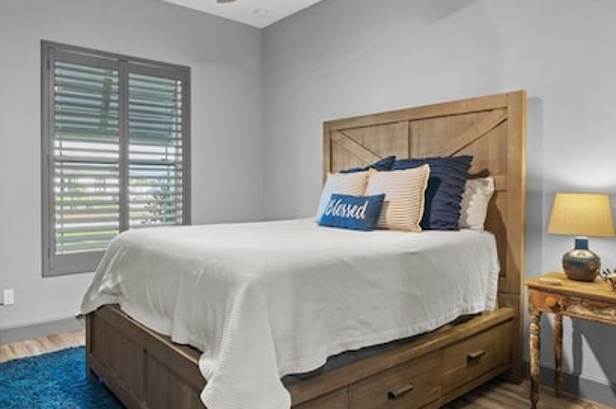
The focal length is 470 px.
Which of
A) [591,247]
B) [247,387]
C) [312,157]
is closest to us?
[247,387]

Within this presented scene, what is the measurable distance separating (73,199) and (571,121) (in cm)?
365

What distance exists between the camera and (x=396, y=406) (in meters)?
2.23

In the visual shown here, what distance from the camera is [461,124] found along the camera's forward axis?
10.8 ft

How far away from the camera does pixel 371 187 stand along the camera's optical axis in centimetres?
320

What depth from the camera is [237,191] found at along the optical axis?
16.3ft

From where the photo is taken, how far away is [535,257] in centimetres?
307

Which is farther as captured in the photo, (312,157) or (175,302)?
(312,157)

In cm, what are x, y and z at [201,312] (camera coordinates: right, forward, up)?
(-42, 183, -42)

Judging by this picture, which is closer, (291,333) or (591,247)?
(291,333)

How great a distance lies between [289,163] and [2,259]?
8.90 feet

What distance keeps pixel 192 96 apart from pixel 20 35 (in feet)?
5.21

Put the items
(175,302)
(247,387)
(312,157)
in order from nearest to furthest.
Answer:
(247,387) → (175,302) → (312,157)

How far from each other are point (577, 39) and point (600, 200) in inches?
39.5

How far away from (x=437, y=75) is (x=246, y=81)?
225cm

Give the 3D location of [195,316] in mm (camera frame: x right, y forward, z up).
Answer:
(-452, 1865, -443)

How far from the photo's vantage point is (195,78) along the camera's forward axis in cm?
459

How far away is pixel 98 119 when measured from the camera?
3.94 metres

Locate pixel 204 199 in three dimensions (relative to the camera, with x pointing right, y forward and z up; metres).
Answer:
(-1.06, 4.70, 0.06)

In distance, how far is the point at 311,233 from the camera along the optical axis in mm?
2791

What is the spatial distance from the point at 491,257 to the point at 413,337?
90 centimetres

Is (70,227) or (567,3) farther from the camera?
(70,227)

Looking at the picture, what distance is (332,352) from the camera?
190cm
